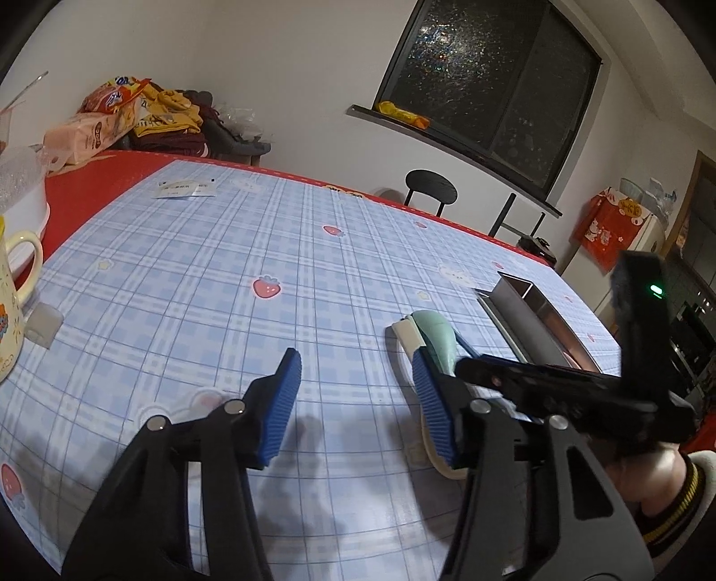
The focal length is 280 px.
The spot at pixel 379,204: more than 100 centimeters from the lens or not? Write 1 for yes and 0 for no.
0
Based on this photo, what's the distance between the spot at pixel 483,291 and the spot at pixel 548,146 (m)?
1.78 meters or so.
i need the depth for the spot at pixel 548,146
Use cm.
About 137 centimeters from the camera.
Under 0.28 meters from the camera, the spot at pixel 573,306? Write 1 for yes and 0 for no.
0
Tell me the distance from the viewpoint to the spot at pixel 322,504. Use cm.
Its depth is about 11 centimeters.
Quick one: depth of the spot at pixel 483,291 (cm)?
That's 38 centimeters.
